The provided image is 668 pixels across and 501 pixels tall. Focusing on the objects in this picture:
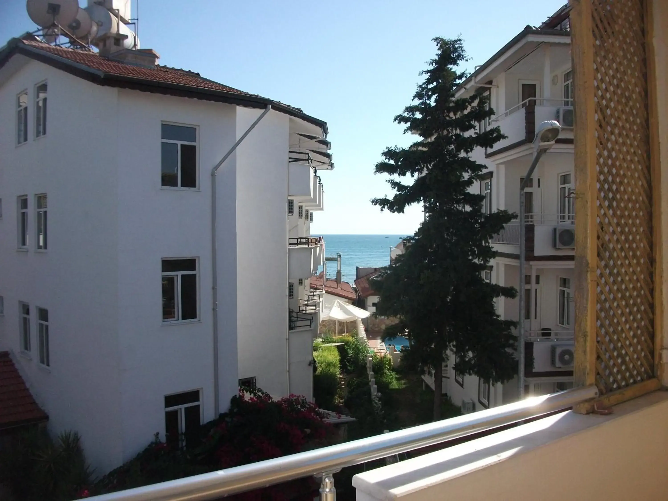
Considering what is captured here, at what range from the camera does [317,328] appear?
2027 cm

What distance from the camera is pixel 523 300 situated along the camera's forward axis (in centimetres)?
1027

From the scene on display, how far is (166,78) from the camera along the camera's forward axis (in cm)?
1136

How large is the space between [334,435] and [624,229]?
12.7 meters

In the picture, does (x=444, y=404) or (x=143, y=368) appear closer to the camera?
(x=143, y=368)

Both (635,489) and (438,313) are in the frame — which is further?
(438,313)

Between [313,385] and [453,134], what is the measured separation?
10211mm

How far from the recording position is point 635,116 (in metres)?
3.15

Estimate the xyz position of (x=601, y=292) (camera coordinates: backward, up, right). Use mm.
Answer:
(-2852, -227, 1439)

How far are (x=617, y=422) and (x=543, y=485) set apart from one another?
0.68 meters

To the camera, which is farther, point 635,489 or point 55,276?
point 55,276

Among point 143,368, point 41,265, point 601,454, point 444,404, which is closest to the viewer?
point 601,454

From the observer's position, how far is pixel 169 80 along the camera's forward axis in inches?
436

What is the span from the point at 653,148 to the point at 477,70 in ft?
43.5

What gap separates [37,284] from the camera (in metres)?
13.4

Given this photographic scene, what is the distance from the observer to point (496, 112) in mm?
15773

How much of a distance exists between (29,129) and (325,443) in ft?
35.4

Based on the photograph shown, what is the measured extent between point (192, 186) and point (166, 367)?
3.96 m

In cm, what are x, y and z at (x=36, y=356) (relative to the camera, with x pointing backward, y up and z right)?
(-1371, -275, -769)

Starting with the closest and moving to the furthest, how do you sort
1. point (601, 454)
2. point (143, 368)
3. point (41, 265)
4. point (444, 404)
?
point (601, 454) < point (143, 368) < point (41, 265) < point (444, 404)

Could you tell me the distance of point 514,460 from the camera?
201 cm

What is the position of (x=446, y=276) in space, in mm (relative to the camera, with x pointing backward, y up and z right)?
(-12078, -596, 2571)

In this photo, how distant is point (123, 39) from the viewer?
51.9ft
